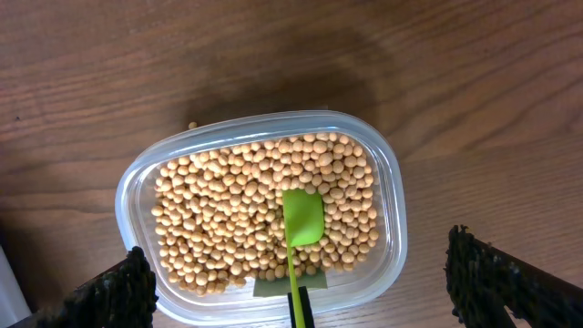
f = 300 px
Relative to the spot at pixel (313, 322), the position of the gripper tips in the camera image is higher.
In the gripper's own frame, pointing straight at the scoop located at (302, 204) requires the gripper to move down.
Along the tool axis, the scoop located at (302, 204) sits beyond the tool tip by 3.2 in.
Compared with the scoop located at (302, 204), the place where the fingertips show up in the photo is lower.
